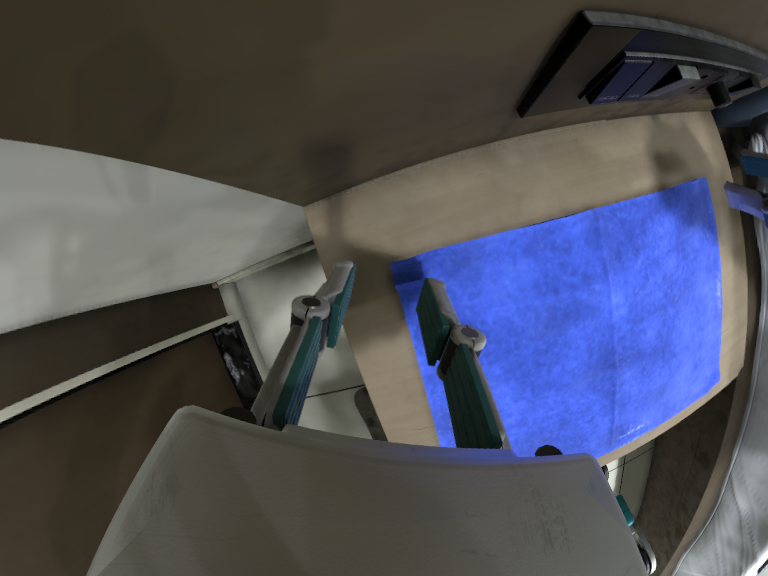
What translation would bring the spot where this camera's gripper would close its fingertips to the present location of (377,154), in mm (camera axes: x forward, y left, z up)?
(8, 6, 93)

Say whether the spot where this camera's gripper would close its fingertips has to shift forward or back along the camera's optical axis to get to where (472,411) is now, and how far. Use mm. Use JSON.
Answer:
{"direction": "back", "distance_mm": 77}

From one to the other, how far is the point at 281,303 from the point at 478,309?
0.583 meters

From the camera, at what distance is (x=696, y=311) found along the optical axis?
0.668 feet

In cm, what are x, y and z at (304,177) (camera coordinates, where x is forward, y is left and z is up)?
(17.7, 5.1, 7.0)

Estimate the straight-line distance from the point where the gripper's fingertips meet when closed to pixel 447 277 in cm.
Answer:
8.2

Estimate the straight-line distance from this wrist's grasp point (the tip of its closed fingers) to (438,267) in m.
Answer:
0.079

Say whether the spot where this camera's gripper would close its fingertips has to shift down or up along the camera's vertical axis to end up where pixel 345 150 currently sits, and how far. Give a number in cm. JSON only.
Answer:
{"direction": "up", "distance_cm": 8.5}

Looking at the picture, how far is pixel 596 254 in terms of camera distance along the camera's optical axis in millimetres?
217

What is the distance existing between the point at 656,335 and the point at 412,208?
283mm

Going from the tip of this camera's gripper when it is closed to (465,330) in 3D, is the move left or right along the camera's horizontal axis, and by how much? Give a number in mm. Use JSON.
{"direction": "right", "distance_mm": 35}

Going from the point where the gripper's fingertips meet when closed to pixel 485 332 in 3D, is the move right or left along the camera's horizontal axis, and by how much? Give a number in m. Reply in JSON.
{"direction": "right", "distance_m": 0.084}

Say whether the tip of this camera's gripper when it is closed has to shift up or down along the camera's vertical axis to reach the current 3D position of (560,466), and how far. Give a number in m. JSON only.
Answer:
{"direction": "down", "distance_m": 0.032}

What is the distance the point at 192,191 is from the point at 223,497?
0.616ft

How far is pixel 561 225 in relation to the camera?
0.218 meters

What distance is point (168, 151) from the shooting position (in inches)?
3.30

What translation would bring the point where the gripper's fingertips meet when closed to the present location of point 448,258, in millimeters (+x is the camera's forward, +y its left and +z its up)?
(63, -50, 31)

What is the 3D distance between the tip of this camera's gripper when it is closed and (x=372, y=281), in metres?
0.079

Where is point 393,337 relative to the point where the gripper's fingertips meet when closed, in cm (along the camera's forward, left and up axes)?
(8.1, -0.6, -3.5)

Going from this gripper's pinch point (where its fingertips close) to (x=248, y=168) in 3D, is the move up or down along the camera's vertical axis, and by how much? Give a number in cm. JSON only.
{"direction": "up", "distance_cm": 6.7}
